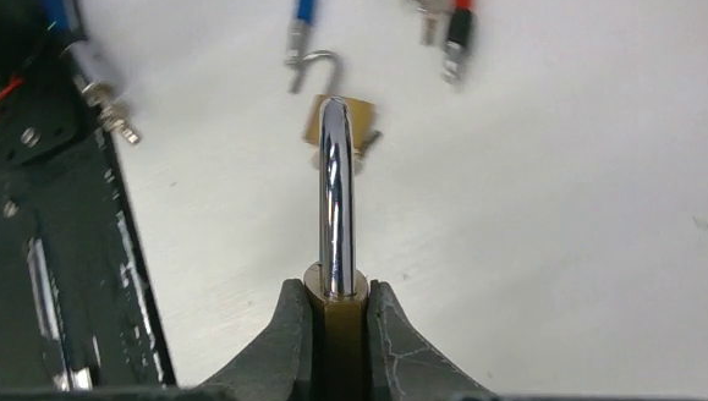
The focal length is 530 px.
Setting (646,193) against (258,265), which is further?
(258,265)

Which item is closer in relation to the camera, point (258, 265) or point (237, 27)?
point (258, 265)

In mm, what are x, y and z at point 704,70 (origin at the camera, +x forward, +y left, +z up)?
(300, -197, 73)

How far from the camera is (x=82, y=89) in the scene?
0.375 metres

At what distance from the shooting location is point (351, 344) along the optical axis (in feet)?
0.370

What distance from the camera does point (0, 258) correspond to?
1.175ft

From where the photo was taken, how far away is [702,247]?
0.892 ft

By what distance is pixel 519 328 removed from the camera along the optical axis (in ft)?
0.914

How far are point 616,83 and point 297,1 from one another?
0.685 ft

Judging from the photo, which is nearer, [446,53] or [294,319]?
[294,319]

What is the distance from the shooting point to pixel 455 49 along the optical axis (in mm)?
322

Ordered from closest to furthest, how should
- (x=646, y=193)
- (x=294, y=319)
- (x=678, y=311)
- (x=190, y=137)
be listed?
(x=294, y=319)
(x=678, y=311)
(x=646, y=193)
(x=190, y=137)

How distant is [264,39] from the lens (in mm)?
370

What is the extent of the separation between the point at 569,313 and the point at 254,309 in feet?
0.580

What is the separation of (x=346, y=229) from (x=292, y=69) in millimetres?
254

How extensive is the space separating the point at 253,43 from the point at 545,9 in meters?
0.191

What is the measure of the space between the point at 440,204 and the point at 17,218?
0.954ft

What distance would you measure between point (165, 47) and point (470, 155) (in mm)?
233

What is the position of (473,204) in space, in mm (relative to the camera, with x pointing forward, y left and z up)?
(304, -69, -3)

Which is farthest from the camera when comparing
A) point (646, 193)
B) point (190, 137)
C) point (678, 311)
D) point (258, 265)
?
point (190, 137)

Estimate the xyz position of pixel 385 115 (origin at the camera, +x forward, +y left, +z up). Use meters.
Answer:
(0.333, -0.020, 0.052)

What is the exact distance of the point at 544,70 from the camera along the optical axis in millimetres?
320

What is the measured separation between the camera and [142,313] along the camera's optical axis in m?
0.327
